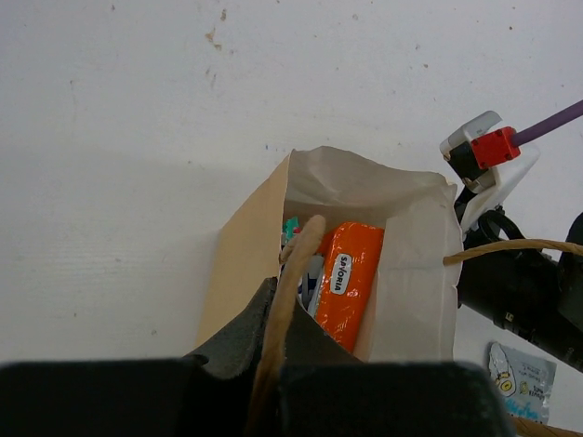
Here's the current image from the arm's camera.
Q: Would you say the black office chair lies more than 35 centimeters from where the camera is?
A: I can't see the black office chair here.
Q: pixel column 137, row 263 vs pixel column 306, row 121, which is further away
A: Pixel column 306, row 121, I'd say.
